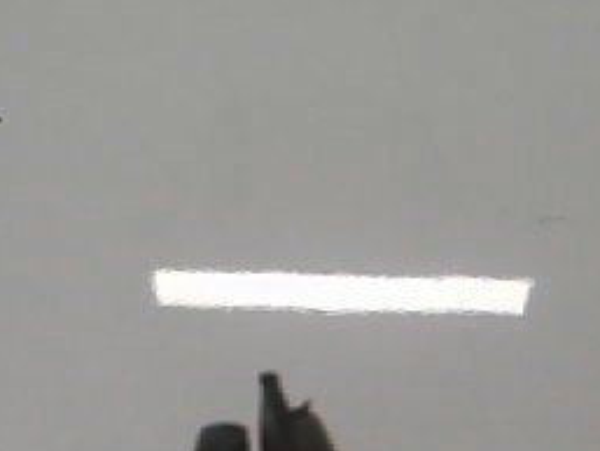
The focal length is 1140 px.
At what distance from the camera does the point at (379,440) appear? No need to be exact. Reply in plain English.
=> Estimated at 348 millimeters.
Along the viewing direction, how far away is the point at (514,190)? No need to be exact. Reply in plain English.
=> 359 millimeters, roughly.
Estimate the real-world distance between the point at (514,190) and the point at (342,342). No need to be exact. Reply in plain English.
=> Roughly 72 millimeters.
